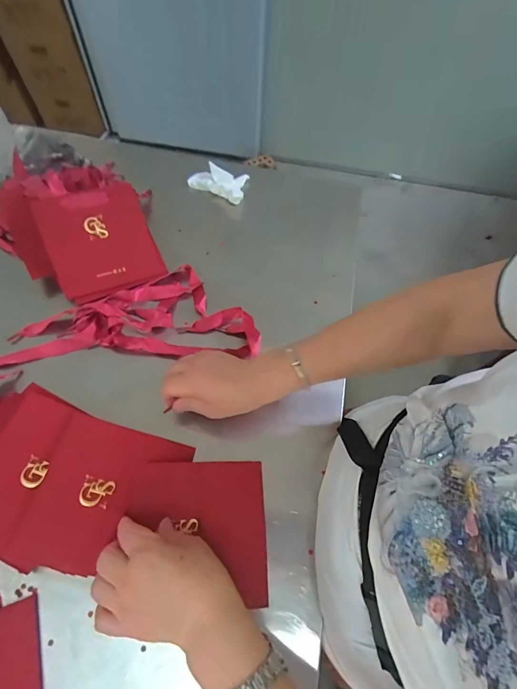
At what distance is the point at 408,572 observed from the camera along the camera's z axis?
232 millimetres

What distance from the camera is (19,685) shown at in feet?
1.029

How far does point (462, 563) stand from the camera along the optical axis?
0.724 ft

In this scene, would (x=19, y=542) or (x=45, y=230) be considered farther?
(x=45, y=230)

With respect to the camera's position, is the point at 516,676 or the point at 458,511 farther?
the point at 458,511

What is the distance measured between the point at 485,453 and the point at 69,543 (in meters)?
0.371

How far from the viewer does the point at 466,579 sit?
0.214m

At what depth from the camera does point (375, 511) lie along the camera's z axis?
0.929 ft

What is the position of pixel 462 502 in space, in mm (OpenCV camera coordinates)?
(138, 107, 238)

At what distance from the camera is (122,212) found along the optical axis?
524 millimetres

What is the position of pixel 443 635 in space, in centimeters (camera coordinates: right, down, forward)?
(10.7, 16.9, 20.3)

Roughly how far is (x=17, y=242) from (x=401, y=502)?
59.7 cm

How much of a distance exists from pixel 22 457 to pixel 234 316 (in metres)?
0.299

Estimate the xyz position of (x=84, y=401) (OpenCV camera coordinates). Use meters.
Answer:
(-0.254, 0.083, 0.512)

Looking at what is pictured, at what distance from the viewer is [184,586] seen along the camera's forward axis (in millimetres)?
280

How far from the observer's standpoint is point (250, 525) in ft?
1.264

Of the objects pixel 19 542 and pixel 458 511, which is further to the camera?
pixel 19 542

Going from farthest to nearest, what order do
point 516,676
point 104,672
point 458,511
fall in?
point 104,672 → point 458,511 → point 516,676

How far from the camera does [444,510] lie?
0.242m

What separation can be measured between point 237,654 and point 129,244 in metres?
0.503

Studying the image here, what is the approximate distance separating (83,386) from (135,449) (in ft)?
0.579

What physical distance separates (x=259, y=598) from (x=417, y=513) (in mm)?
201

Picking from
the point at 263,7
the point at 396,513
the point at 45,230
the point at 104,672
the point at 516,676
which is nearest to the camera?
the point at 516,676
